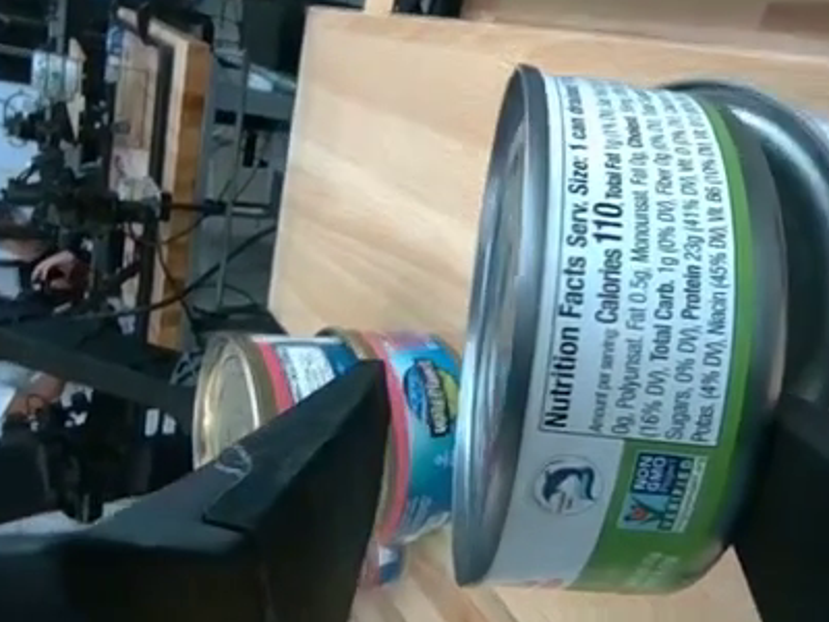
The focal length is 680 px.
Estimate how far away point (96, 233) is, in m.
1.370
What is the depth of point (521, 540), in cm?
8.9
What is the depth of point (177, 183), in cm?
146.2
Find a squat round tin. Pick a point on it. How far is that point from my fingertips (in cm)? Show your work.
Where the fingertips would meet: at (557, 397), depth ≈ 10.9 cm
Squat round tin: at (622, 357), depth ≈ 8.0 cm
Forward = object depth − fingertip depth = 8.0 − 10.9 = -2.9 cm
Right of the fingertips ≈ 0.5 cm
Down from the fingertips ≈ -1.0 cm
Distance = √(forward² + right² + down²) = √((-2.9)² + 0.5² + (-1.0)²) = 3.1 cm
